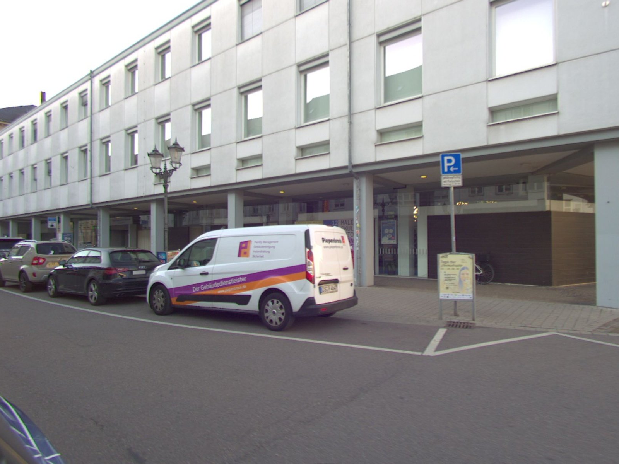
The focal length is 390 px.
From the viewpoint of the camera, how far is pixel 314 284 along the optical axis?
6.27 meters

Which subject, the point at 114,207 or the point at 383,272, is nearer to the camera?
the point at 383,272

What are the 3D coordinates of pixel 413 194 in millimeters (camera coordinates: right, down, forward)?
(3969, -1380, 14518)

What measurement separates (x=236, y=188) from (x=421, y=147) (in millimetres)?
7985

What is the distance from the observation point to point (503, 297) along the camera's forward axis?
30.9 feet

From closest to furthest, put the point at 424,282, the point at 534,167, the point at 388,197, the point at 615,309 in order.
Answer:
the point at 615,309, the point at 534,167, the point at 424,282, the point at 388,197

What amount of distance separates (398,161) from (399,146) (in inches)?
17.0

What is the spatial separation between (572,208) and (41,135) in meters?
34.8

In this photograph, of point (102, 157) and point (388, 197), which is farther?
point (102, 157)

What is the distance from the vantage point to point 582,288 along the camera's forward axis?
421 inches

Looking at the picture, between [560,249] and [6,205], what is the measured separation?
42996 millimetres

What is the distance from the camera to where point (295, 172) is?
1328 cm

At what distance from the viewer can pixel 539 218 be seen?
11151 millimetres

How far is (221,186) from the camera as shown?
16203 millimetres

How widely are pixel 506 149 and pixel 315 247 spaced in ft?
18.7

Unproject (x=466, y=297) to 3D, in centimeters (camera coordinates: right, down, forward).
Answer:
(299, 120, 718)

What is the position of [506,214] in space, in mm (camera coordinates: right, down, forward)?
(6137, -544, 11718)

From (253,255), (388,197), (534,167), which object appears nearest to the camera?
(253,255)

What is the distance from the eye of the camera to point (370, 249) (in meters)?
12.0

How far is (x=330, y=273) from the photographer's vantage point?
662 centimetres

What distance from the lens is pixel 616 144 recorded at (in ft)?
25.8

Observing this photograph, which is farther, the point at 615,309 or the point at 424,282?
the point at 424,282

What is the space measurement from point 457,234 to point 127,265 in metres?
9.92
